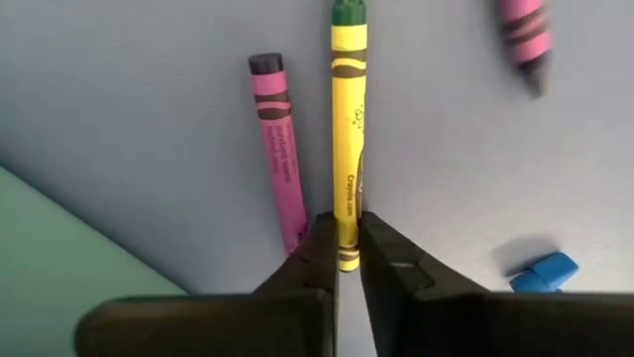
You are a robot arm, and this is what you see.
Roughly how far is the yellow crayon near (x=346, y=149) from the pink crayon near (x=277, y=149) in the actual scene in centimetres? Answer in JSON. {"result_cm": 1.8}
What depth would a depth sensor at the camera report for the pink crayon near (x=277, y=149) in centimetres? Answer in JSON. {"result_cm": 8.4}
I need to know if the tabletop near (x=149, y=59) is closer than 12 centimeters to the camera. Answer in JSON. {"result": true}
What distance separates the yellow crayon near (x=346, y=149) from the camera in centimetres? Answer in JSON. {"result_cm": 8.5}
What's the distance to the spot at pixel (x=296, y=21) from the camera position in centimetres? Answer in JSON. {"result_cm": 7.6}
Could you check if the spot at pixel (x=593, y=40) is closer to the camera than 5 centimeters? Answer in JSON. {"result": false}
